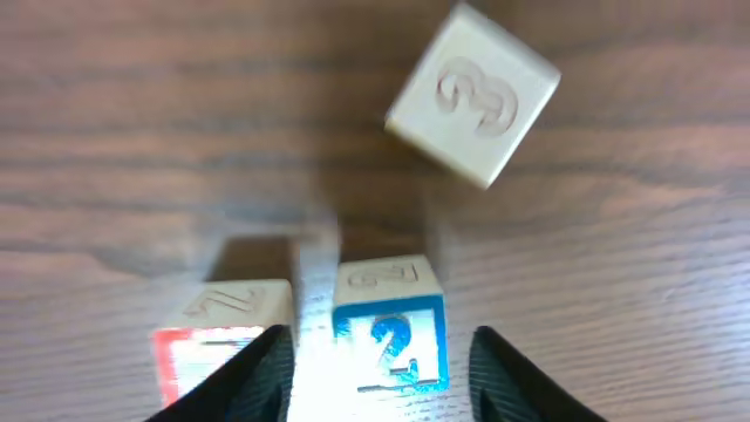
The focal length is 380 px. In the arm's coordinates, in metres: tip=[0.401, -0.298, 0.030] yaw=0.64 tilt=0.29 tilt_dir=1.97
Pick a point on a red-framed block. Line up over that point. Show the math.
Red-framed block: at (223, 334)
Where the gripper would land: (374, 343)
Offset right in the picture ≈ -0.039 m
Offset up in the picture ≈ 0.001 m
Picture right, in the arm's axes = (cos(yaw), sin(yaw)) = (cos(0.64), sin(0.64)) = (0.802, 0.597)
Picture up, in the arm's axes = (-sin(yaw), cos(yaw)) = (-0.597, 0.802)
Move = offset right * picture right + offset up * picture up = -0.039 * (0.802, 0.597) + 0.001 * (-0.597, 0.802) = (-0.032, -0.022) m
Target = tip + move = (0.401, -0.298) + (-0.032, -0.022) = (0.369, -0.320) m
Distance to move = sqrt((-0.032)^2 + (-0.022)^2) = 0.039 m
Lined up before moving (within 0.02 m)? 0.039 >= 0.02, so no
